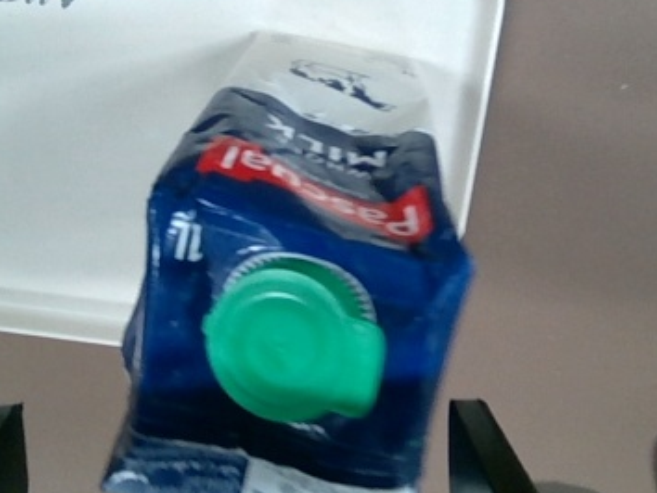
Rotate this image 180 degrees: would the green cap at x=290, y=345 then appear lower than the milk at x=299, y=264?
No.

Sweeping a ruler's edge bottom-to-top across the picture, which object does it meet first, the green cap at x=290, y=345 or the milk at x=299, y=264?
The green cap.

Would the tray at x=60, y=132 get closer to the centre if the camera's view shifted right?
No.

